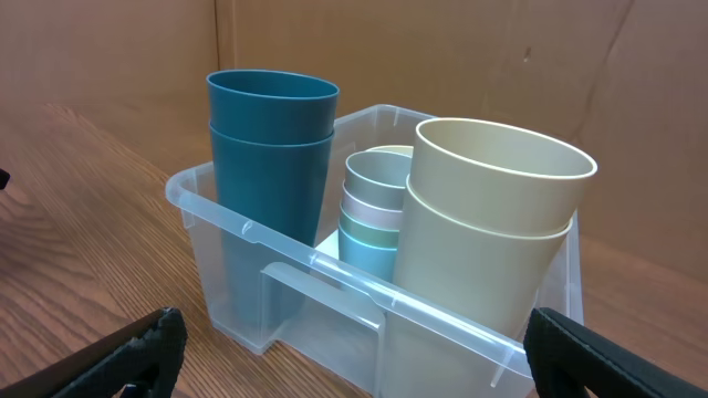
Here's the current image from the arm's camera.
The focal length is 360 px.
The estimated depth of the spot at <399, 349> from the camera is 22cm.
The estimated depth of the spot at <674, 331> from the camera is 38cm.
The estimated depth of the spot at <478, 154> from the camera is 23cm.
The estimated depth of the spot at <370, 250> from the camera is 29cm.
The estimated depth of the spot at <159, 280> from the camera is 35cm.
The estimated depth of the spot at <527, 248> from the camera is 17cm.
